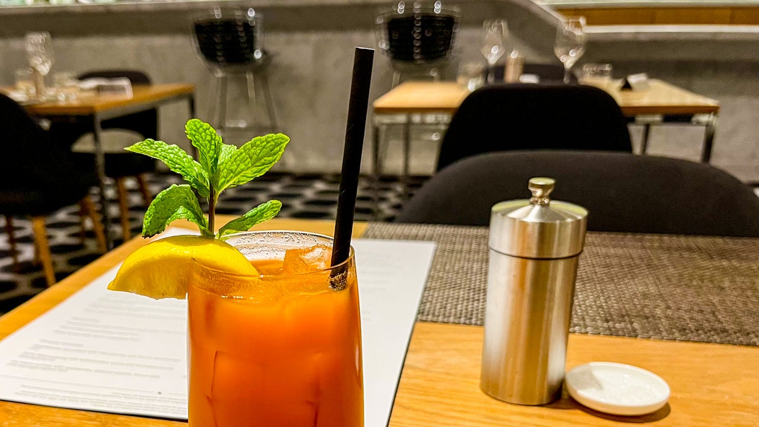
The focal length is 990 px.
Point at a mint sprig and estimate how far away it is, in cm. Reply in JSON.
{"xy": [209, 178], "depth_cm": 37.5}
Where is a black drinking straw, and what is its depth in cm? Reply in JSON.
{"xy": [352, 152], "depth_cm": 34.8}
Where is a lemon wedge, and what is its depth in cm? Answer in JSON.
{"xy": [175, 264], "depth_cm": 36.5}
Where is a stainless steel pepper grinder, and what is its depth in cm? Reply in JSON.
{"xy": [531, 296], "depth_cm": 49.6}
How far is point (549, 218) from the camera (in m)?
0.48
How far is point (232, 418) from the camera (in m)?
0.37
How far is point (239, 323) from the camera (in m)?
0.36
